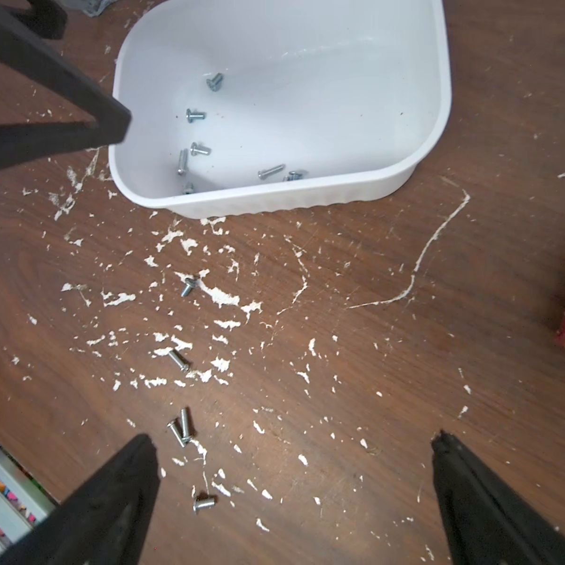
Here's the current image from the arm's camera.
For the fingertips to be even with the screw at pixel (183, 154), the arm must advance 252 mm.
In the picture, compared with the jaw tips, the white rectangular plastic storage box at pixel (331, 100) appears higher.
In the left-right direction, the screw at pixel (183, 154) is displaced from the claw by 105 mm to the left.
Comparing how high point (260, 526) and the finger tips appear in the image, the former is lower.
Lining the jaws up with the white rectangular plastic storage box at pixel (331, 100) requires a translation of 32 mm to the right and 91 mm up.
